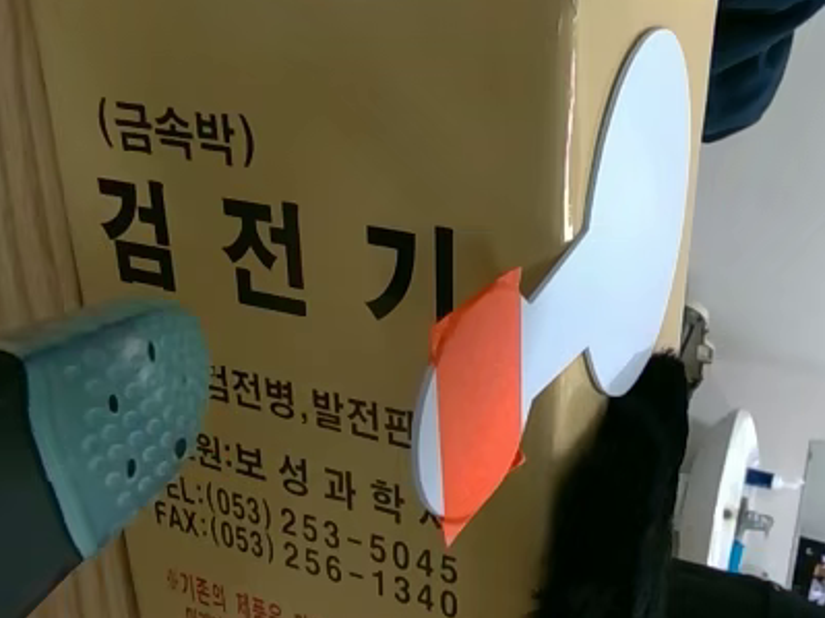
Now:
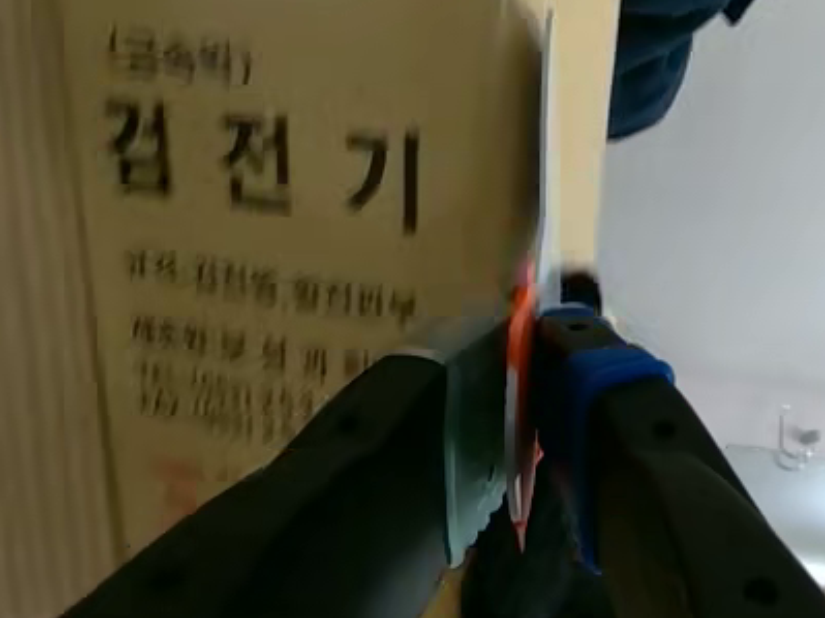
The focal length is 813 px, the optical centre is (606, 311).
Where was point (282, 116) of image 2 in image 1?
[291, 204]
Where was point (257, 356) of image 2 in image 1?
[276, 472]
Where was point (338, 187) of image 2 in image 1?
[360, 288]
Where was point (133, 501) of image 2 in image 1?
[154, 613]
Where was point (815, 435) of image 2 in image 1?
out of view
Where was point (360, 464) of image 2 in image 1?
on the gripper
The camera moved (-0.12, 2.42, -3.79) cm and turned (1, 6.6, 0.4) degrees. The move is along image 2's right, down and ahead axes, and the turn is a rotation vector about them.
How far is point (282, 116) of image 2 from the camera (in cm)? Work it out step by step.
Match in image 1: (291, 204)
Lens distortion: small
Without the rotation = (291, 204) rotated by (-1, -6.6, -0.4) degrees = (178, 216)
Disparity in x = 178 - 282 = -104 px
Pixels from centre = 178 - 606 = -428 px
Depth = (focal length × move right - pixels from centre × move ahead) / disparity = (813 × (-0.12) - (-428) × (-3.79)) / (-104) = (-97.56 - 1622.12) / (-104) = -1719.68 / (-104) = 16.5 cm
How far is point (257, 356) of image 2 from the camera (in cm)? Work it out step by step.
Match in image 1: (276, 472)
Lens distortion: small
Without the rotation = (276, 472) rotated by (-1, -6.6, -0.4) degrees = (161, 499)
Disparity in y = 499 - 356 = 143 px
Pixels from centre = 499 - 311 = 188 px
Depth = (focal length × move down - pixels from centre × move ahead) / disparity = (813 × 2.42 - 188 × (-3.79)) / 143 = (1967.46 - (-712.52)) / 143 = 2679.98 / 143 = 18.7 cm
